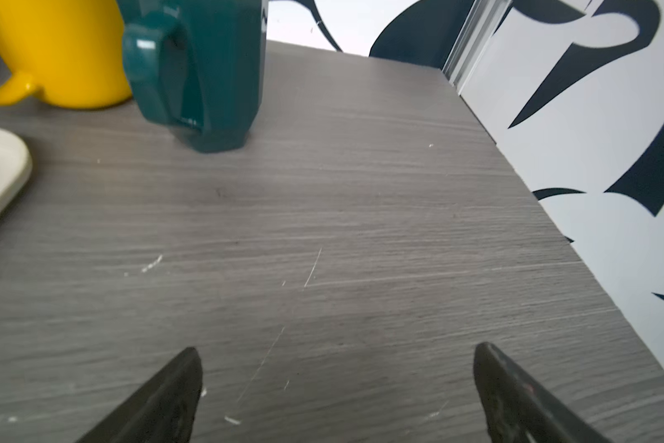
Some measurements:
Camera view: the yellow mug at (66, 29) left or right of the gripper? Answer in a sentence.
To line up with the yellow mug at (66, 29), the gripper must shift left.
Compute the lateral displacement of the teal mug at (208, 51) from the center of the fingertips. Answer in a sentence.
Seen from the wrist camera, the teal mug at (208, 51) is offset from the fingertips by 7.1cm to the left.
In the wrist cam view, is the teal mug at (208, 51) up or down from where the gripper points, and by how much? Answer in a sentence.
In the wrist camera image, the vertical offset of the teal mug at (208, 51) from the gripper's pointing line is 8.4cm up.
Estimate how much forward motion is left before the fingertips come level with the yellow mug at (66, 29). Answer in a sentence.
In the gripper's forward direction, the gap from the tips to the yellow mug at (66, 29) measures 14.1cm.
